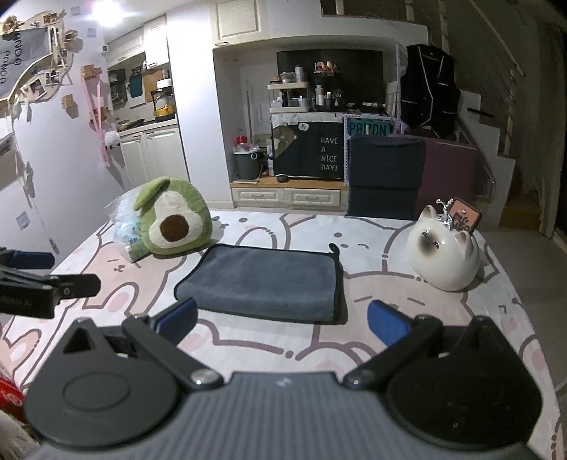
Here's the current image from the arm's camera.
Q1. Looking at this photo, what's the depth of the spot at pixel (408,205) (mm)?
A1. 1215mm, roughly.

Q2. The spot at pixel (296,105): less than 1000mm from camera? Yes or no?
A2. No

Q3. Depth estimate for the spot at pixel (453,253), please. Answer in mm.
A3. The camera is 393mm from the spot at pixel (453,253).

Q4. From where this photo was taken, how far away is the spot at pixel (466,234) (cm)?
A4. About 37.8cm.

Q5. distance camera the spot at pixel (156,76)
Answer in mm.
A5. It's roughly 2187mm from the lens.

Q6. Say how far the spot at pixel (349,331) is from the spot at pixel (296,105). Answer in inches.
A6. Around 77.5in, point to point.

